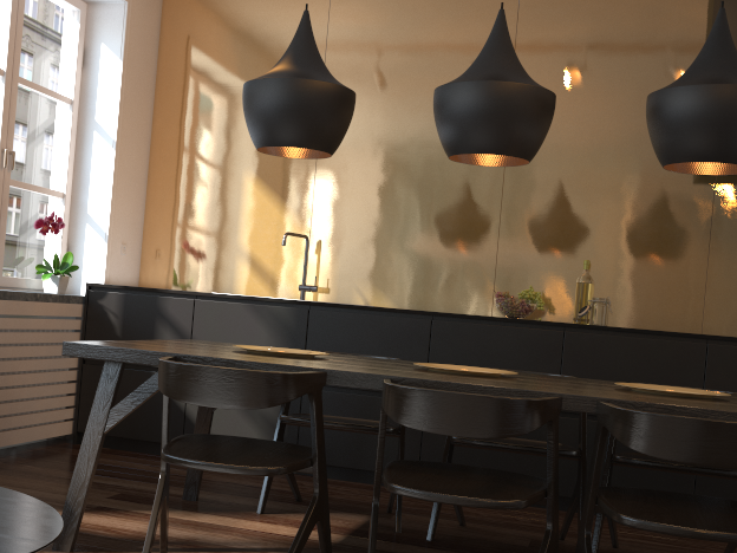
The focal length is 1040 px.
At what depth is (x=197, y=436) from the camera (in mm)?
3349

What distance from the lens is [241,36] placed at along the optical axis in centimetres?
621

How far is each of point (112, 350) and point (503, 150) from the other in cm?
143

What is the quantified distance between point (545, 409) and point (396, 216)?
3203 mm

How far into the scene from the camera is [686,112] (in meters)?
3.33

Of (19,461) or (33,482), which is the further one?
(19,461)

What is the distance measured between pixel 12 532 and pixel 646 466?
293 cm

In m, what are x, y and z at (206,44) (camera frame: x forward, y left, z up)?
(6.26, 0.98, 1.39)

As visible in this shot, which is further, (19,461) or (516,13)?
(516,13)

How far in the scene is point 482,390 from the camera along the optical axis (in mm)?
3029

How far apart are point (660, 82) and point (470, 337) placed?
176cm

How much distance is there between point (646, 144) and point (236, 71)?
92.9 inches

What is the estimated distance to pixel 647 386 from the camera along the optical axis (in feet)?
11.8

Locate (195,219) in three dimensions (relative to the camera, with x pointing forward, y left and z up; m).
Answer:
(6.22, 1.04, 0.34)

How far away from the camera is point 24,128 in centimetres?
5063

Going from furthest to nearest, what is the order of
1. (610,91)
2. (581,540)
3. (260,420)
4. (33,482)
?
(610,91) → (260,420) → (33,482) → (581,540)

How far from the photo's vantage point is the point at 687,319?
18.3 ft

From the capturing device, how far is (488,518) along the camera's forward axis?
463cm

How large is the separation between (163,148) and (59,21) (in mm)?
50058

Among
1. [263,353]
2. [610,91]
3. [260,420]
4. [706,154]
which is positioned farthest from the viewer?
[610,91]

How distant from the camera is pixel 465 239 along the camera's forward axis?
5851mm

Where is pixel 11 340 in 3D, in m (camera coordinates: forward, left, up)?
(4.92, 1.73, -0.31)

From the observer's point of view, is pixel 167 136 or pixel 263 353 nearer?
pixel 263 353
